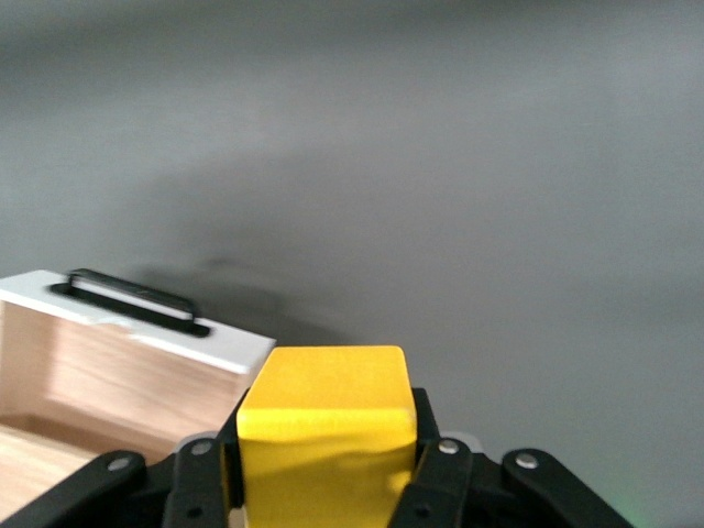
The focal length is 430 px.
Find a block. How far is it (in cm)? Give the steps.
Pixel: (326, 417)
Endpoints: (239, 437), (415, 437)
Size in pixels = 415 - 239 = 176 px
Actual size: about 4.7 cm
Distance from the camera = focal length * actual size / size in pixels = 430 * 4.7 / 176 = 11.5 cm
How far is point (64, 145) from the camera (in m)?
0.600
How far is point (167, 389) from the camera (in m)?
0.537
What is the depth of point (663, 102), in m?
0.477
